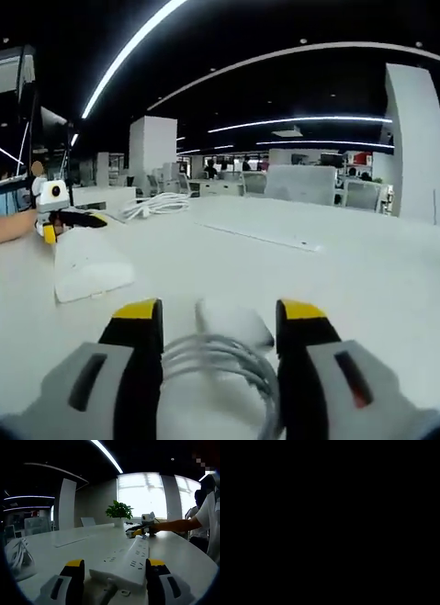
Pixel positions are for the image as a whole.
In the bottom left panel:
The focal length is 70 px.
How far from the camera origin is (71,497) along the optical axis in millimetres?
2380

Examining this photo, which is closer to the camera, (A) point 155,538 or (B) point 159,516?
(A) point 155,538

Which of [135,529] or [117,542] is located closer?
[117,542]

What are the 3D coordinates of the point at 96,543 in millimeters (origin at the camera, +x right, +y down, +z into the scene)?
(-75, 74, 304)

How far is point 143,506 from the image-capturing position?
2237 mm

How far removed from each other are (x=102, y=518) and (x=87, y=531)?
229.9cm

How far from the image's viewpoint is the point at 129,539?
1.191ft

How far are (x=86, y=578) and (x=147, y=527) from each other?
369 millimetres

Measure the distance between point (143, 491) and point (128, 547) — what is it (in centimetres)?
255.6

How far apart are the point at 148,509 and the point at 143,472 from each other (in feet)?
4.827

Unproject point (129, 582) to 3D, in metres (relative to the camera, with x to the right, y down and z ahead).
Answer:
(0.020, 0.070, 0.069)

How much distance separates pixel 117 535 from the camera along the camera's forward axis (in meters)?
0.455

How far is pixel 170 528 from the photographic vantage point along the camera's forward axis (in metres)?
0.327

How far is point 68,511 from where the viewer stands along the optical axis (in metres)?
2.348

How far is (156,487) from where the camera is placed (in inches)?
76.19

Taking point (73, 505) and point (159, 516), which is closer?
point (159, 516)

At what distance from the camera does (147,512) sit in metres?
2.214
